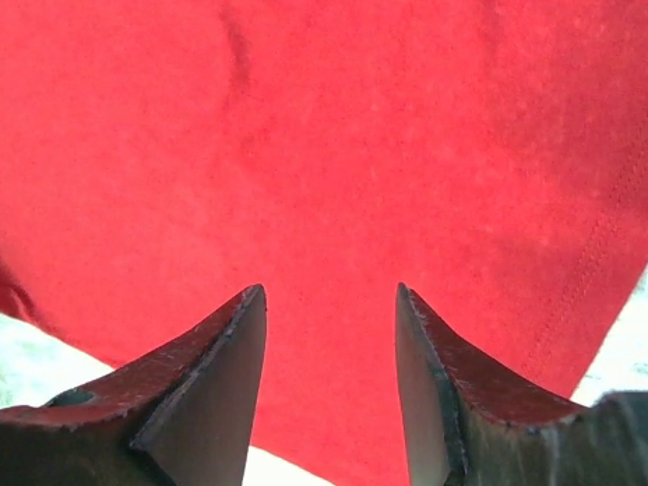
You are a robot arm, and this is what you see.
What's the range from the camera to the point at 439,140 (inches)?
About 9.3 in.
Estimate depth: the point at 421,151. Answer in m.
The depth is 0.242 m.
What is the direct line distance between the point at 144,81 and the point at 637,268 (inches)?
It's about 9.9 in.
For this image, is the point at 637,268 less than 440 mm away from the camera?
yes
